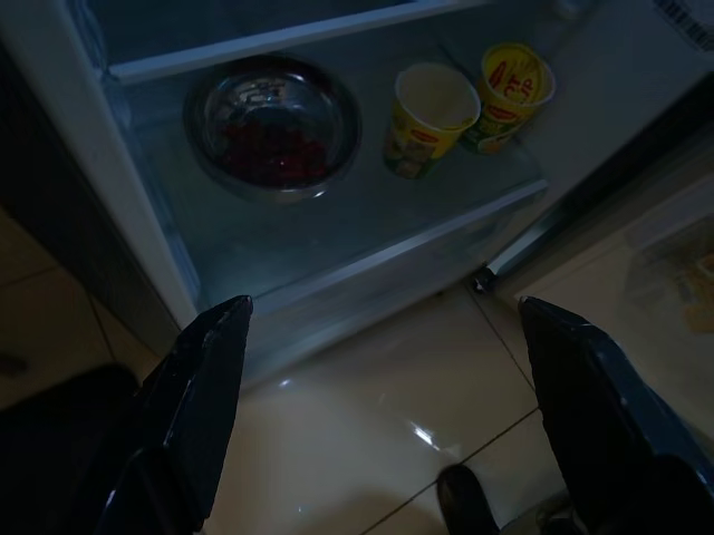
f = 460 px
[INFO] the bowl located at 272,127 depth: 47 centimeters
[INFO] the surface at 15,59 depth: 10 centimeters
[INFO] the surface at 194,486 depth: 7 centimeters
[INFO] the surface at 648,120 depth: 44 centimeters
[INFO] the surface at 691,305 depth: 47 centimeters
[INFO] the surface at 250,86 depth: 45 centimeters
